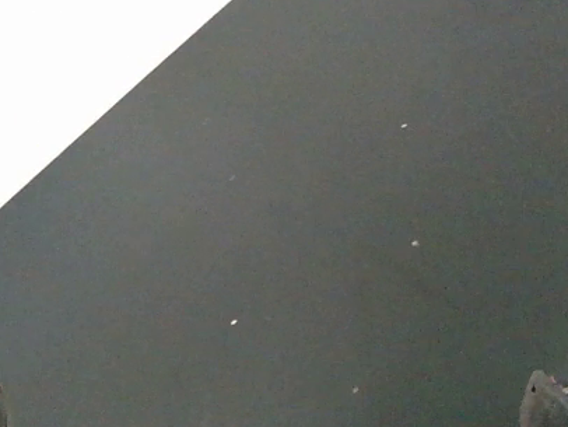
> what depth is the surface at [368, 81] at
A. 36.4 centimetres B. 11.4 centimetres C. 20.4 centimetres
A
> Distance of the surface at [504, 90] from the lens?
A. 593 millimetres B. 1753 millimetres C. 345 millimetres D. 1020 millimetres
C
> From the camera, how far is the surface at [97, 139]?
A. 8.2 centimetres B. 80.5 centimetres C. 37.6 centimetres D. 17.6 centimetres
C
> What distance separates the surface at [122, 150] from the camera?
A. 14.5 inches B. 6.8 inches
A
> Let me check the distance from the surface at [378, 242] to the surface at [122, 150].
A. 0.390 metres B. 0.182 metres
B
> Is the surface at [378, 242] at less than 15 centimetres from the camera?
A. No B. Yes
A
